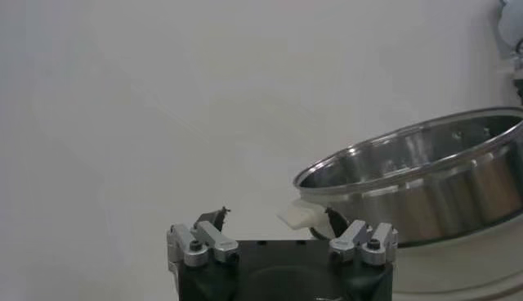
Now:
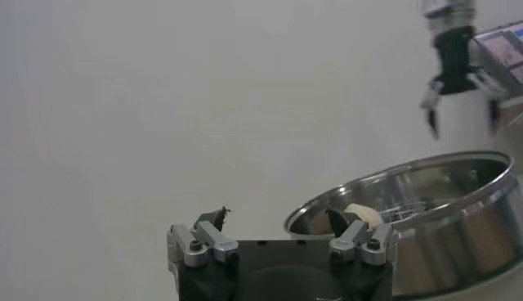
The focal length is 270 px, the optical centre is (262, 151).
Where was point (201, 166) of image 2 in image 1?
[211, 130]
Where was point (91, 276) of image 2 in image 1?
[112, 234]
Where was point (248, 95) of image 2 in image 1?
[257, 58]
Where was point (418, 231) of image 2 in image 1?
[426, 181]
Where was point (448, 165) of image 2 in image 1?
[460, 124]
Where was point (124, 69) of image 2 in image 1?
[131, 32]
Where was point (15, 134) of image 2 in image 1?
[30, 99]
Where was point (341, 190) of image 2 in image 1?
[351, 150]
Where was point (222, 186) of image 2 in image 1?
[232, 149]
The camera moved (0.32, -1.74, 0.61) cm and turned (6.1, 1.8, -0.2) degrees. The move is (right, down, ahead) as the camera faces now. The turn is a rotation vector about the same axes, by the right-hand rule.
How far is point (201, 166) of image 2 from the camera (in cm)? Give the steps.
Same point in image 1: (211, 130)
Lens distortion: small
Corrected for the turn = (211, 130) rotated by (-6.1, -1.8, 0.2) degrees = (202, 159)
Shift in y = 159 - 166 = -7 px, too small to triangulate
Estimated depth ~ 65.8 cm
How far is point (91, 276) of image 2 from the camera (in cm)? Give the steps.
Same point in image 1: (112, 234)
Lens distortion: small
Corrected for the turn = (112, 234) rotated by (-6.1, -1.8, 0.2) degrees = (94, 268)
Shift in y = 268 - 276 = -8 px, too small to triangulate
Estimated depth ~ 58.3 cm
